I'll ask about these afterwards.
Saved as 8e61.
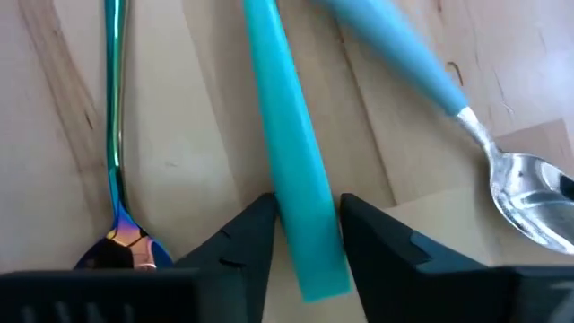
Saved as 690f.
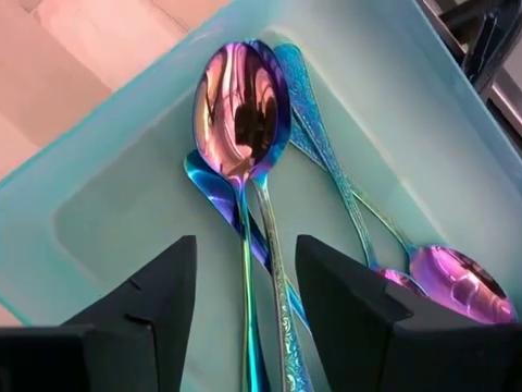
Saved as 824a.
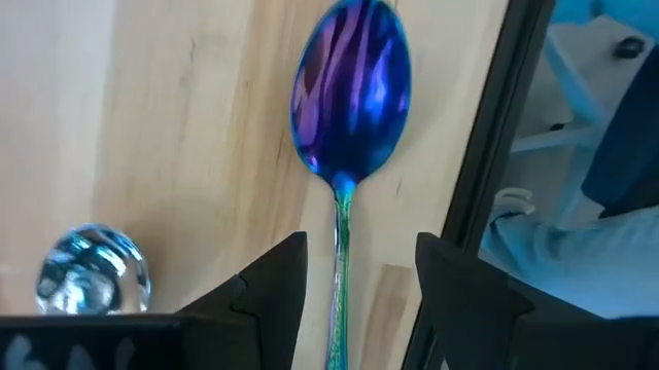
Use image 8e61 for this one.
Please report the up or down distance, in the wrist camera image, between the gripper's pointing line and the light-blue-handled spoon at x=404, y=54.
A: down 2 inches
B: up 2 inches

B

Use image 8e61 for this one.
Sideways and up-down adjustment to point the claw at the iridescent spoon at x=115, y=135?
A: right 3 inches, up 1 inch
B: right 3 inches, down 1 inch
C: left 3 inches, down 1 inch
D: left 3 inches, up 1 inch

D

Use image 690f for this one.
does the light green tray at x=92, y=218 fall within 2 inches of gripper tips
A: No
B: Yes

A

